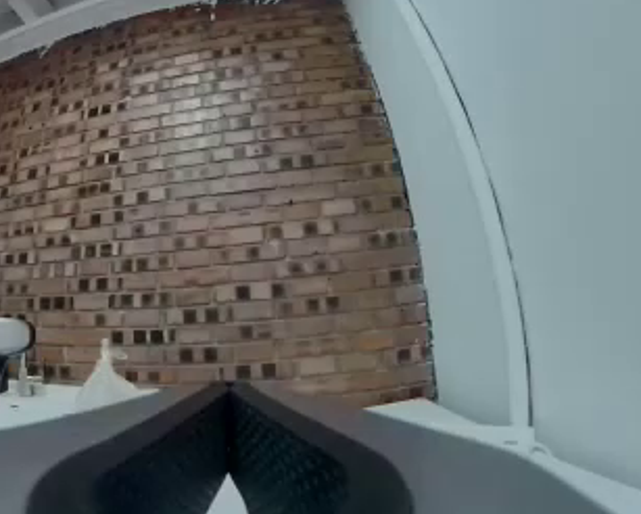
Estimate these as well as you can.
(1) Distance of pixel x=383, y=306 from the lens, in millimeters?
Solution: Approximately 1007mm
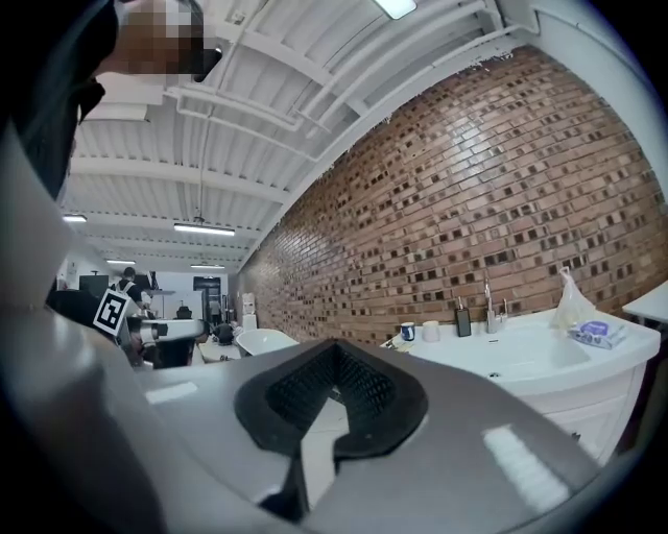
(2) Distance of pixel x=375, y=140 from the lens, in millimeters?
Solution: Approximately 1160mm
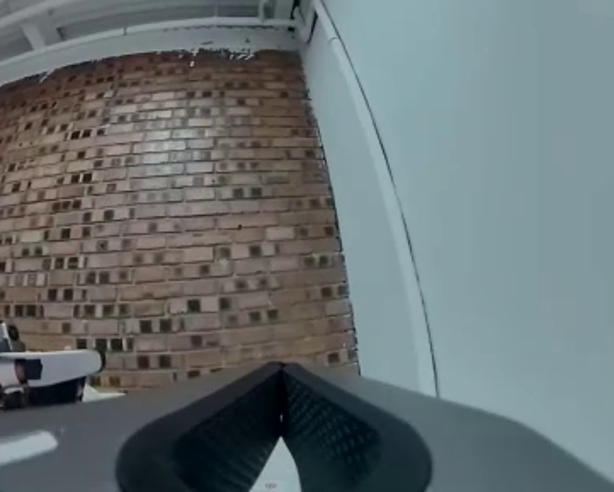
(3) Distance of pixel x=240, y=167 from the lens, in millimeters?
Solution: Approximately 1008mm
